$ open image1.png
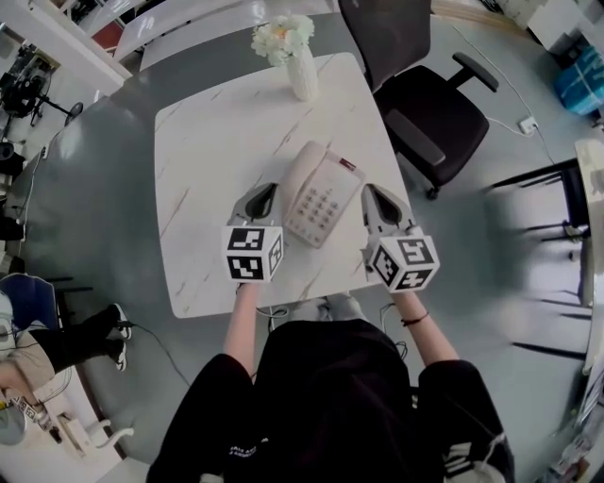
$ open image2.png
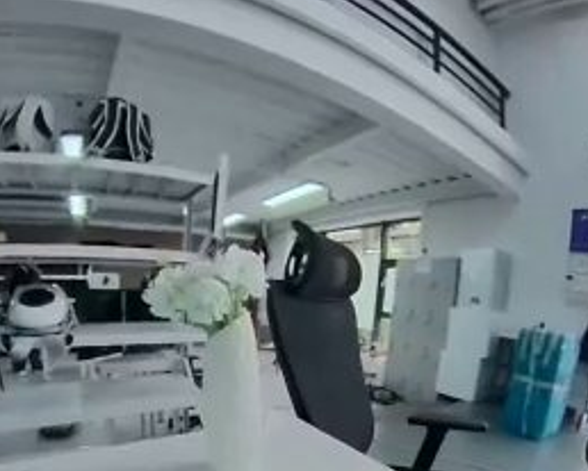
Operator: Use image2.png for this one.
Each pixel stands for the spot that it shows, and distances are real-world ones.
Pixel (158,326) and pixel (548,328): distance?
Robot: 3.62 meters
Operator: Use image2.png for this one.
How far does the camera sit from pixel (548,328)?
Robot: 2.99 meters
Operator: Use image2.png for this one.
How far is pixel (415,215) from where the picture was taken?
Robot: 4.90 meters
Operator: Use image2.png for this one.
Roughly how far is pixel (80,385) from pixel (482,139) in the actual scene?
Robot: 3.84 meters
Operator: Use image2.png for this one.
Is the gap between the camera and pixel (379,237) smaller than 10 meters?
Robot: yes
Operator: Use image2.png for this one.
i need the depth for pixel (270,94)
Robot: 2.95 meters
